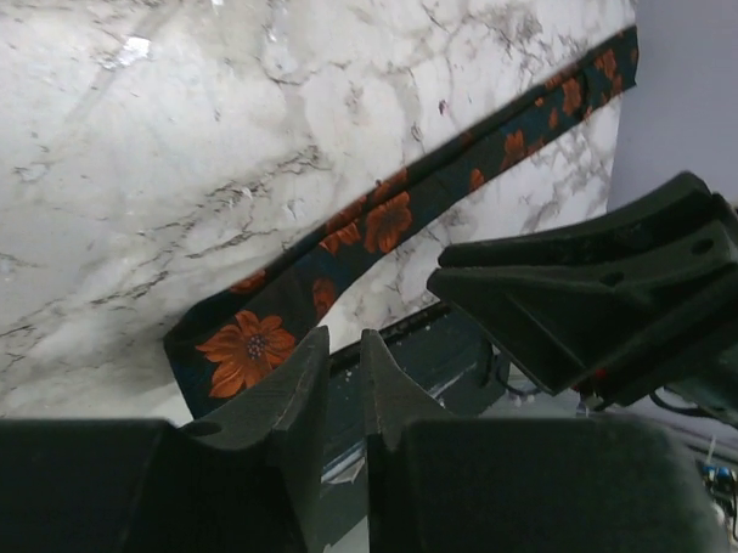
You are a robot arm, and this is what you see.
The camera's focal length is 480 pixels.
Prompt: Need depth of the spot at (71, 40) from the camera. Roughly is fine.
Response: 150 mm

Prompt: Need depth of the spot at (620, 127) from the camera. Roughly is fine.
Response: 660 mm

Prompt: Need depth of the spot at (682, 229) from the camera. Roughly is fine.
Response: 210 mm

Prompt: Need depth of the spot at (343, 55) from the camera. Roughly is fine.
Response: 240 mm

Prompt: Need depth of the spot at (29, 120) from the camera. Roughly is fine.
Response: 146 mm

Prompt: Need depth of the spot at (490, 492) from the camera. Roughly is fine.
Response: 30 mm

Prompt: Taking depth into account, what's the distance between the spot at (29, 120) and the spot at (343, 55)? Roughly is fine.
Response: 147 mm

Prompt: What's the 3D distance the spot at (490, 492) to the spot at (682, 229)? Roughly is fine.
Response: 226 mm

